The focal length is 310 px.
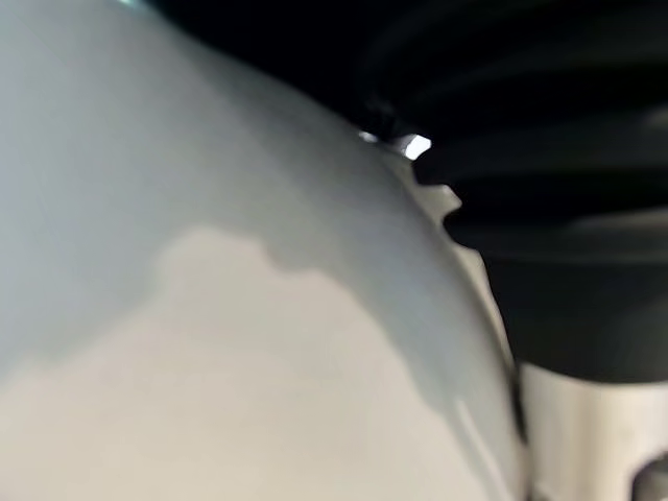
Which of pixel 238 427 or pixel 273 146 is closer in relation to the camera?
pixel 238 427

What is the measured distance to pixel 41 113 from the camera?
78 millimetres

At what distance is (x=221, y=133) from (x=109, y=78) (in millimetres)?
32

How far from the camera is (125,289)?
0.07m

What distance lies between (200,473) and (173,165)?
0.256 ft

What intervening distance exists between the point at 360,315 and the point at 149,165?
7.5cm

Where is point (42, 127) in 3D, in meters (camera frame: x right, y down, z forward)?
(-0.074, -0.032, 0.077)

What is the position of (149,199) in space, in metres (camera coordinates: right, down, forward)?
(-0.051, -0.016, 0.083)

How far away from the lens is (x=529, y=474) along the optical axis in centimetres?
12.6

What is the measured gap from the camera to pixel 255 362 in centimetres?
7.9

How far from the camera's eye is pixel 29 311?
0.06 metres

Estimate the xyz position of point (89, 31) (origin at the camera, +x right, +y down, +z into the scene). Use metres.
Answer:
(-0.077, -0.069, 0.095)

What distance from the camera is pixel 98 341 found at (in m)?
0.07

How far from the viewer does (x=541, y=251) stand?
0.07 m

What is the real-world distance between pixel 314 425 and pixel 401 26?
10.3 cm

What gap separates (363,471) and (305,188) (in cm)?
8.7

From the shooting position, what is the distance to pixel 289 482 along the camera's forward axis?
7.4 centimetres

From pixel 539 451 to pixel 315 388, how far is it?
0.315ft

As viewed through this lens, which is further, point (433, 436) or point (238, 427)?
point (433, 436)

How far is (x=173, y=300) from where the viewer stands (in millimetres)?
75

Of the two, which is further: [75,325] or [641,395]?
[641,395]
